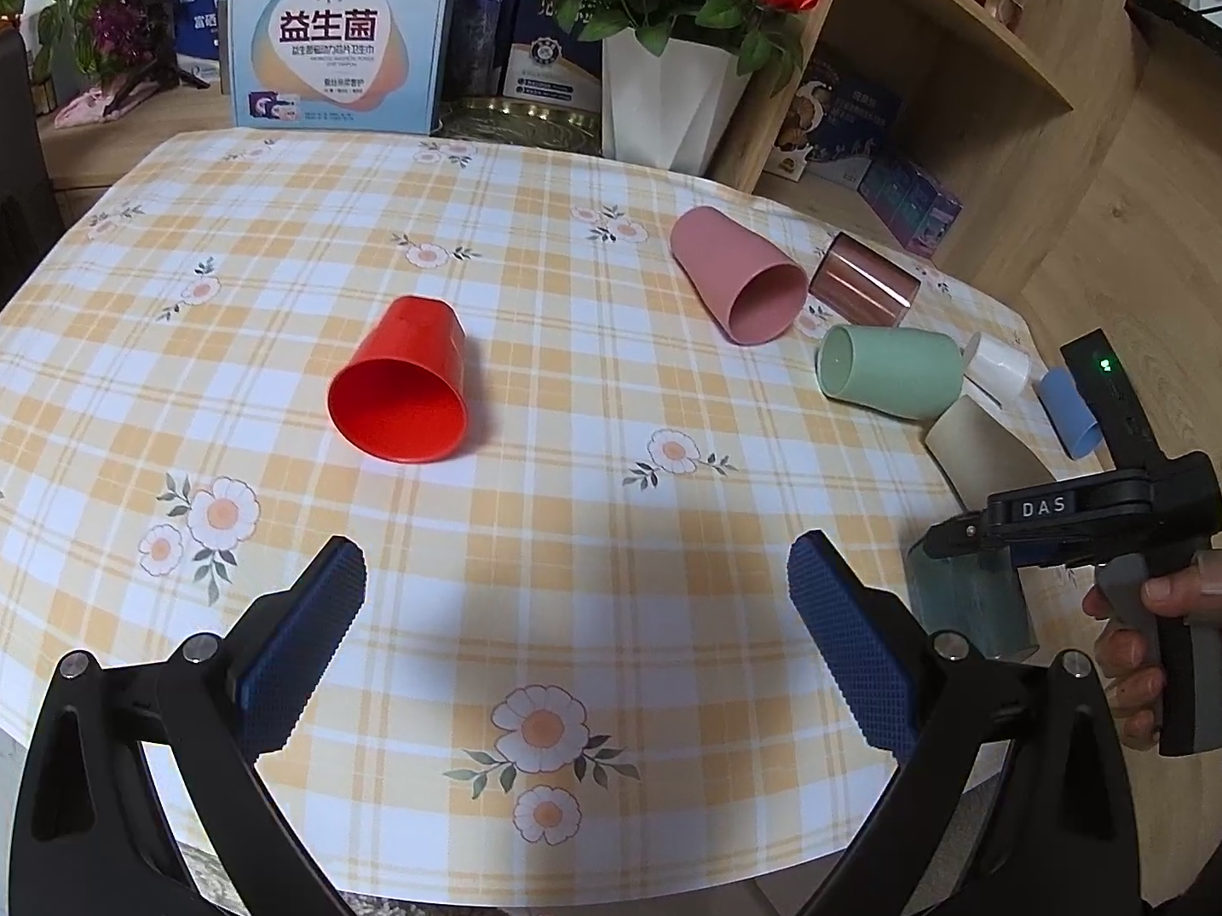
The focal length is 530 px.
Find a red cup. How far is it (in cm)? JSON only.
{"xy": [401, 382], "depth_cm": 26.7}
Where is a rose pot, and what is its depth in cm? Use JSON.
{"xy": [671, 102], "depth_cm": 47.1}
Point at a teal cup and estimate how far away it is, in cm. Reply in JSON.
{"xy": [971, 601], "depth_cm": 26.2}
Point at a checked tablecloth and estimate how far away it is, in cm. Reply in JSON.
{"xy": [577, 502], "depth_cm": 26.1}
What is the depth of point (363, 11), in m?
0.44
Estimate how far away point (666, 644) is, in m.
0.22
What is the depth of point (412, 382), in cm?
27.0
